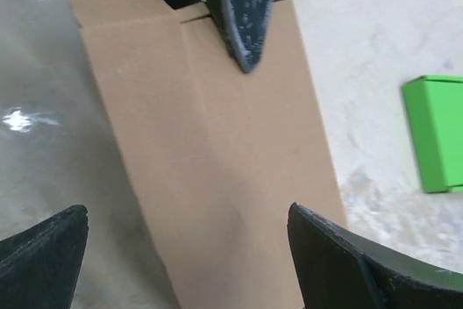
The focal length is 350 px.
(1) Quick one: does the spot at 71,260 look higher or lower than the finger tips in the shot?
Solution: lower
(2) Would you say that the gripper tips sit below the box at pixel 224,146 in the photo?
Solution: yes
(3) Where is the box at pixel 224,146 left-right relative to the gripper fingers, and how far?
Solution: 1.7 cm right
